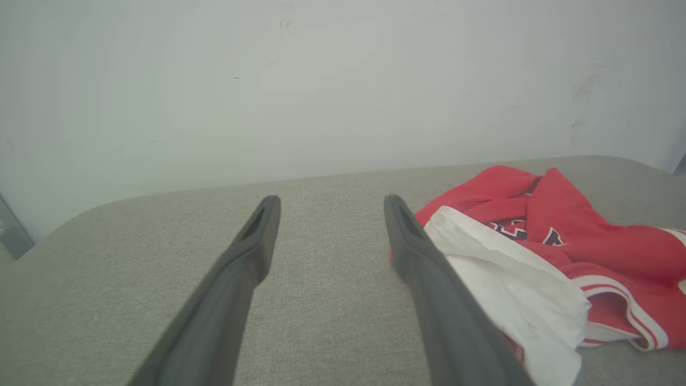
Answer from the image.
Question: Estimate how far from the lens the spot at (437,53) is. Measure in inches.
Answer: That's 21.5in.

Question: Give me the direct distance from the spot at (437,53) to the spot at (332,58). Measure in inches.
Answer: I'd say 8.8in.

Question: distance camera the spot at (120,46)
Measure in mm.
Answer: That's 467mm.

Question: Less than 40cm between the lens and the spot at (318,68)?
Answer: no

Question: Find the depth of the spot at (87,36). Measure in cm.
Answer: It's about 45.0cm away.

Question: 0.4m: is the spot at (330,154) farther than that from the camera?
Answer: yes

